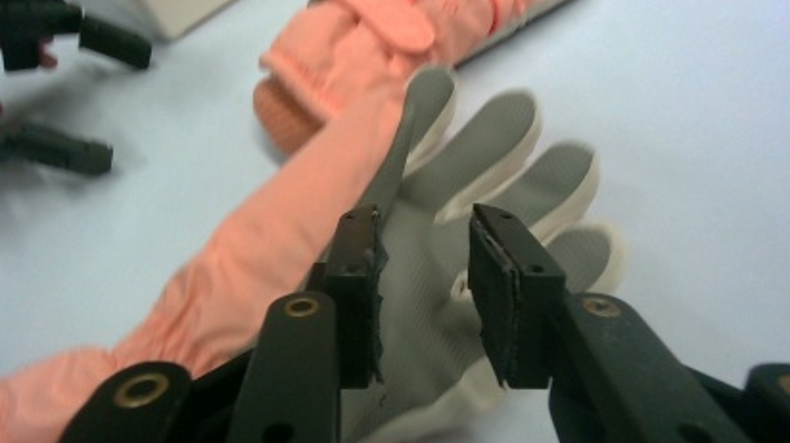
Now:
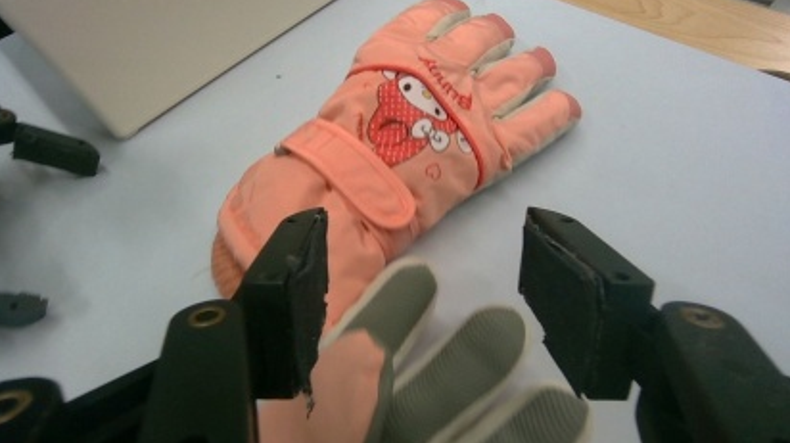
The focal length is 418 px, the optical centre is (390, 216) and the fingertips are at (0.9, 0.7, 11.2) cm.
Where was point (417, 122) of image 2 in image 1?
out of view
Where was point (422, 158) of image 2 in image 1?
out of view
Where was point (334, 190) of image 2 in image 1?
[362, 21]
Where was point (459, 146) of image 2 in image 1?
out of view
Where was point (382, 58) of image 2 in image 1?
out of view
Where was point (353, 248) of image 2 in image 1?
[379, 67]
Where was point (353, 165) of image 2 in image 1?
out of view
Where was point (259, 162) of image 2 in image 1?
[297, 13]
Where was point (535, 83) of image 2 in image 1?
out of view
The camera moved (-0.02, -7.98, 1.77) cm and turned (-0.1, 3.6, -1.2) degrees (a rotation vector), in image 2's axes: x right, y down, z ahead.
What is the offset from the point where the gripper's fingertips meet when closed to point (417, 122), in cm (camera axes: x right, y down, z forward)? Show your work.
In image 1: out of view, so can't triangulate
Depth: about 18.5 cm
Right of the camera = (x - centre x) * depth / focal length = (417 - 390) * 18.5 / 418 = 1.2 cm
Down from the camera = (y - centre y) * depth / focal length = (122 - 216) * 18.5 / 418 = -4.2 cm
From the fingertips = (right, down, depth) - fingertips = (1.2, -4.2, 18.5) - (0.9, 0.7, 11.2) = (0.3, -4.9, 7.3) cm
Between the fingers? no
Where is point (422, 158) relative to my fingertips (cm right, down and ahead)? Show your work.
In image 1: out of view, so can't triangulate
Depth: about 18.0 cm
Right of the camera = (x - centre x) * depth / focal length = (422 - 390) * 18.0 / 418 = 1.4 cm
Down from the camera = (y - centre y) * depth / focal length = (158 - 216) * 18.0 / 418 = -2.5 cm
From the fingertips = (right, down, depth) - fingertips = (1.4, -2.5, 18.0) - (0.9, 0.7, 11.2) = (0.5, -3.2, 6.8) cm
Between the fingers? no
